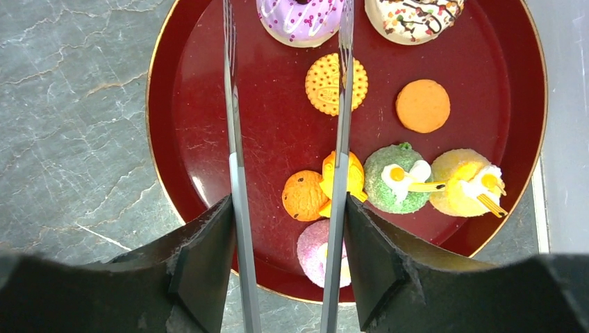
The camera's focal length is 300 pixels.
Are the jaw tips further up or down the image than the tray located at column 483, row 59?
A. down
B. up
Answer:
A. down
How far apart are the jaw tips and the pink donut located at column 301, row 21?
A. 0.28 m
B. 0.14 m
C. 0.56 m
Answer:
B. 0.14 m
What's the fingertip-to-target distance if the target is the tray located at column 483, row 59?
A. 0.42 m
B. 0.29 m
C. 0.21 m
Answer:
C. 0.21 m
